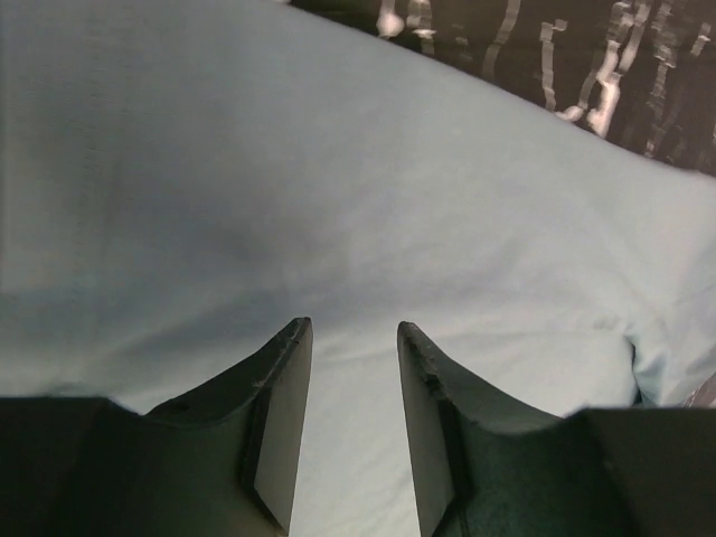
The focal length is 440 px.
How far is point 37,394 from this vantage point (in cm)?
13.0

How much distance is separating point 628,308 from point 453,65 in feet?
0.85

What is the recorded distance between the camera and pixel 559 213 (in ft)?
0.74

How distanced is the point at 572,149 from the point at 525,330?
4.34 inches

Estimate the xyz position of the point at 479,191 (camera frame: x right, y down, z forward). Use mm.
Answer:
(52, -35, 190)

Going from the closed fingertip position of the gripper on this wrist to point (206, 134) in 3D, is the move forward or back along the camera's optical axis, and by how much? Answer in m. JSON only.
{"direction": "back", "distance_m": 0.023}

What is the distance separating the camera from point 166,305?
0.461 ft

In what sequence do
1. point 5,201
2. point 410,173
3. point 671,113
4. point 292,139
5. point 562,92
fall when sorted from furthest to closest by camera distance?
point 671,113 > point 562,92 > point 410,173 > point 292,139 > point 5,201

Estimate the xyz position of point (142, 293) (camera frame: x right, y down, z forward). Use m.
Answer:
(-0.067, 0.007, 0.135)

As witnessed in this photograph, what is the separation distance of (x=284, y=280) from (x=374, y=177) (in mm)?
50

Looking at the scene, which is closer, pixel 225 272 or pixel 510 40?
pixel 225 272

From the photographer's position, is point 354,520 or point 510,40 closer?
point 510,40

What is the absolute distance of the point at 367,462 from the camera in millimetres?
239

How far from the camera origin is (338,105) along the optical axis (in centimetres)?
14.1

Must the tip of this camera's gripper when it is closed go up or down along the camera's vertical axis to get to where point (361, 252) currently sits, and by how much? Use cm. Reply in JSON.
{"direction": "up", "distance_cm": 2.7}

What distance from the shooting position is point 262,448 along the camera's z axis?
2.97 inches

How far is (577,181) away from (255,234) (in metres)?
0.17

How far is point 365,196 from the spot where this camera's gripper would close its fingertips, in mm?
50

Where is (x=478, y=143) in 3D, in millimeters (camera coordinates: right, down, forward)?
(48, -52, 177)

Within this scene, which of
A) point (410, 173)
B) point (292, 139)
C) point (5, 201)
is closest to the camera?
point (5, 201)

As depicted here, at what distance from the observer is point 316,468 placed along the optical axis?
0.22m

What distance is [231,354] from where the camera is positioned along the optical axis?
6.36 inches

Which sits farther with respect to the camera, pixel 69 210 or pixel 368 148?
pixel 368 148

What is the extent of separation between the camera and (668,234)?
305 millimetres

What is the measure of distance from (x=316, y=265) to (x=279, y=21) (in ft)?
0.26

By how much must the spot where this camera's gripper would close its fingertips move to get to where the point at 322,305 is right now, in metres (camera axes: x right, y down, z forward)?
(-0.013, -0.006, 0.025)

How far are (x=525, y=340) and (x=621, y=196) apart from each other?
0.10m
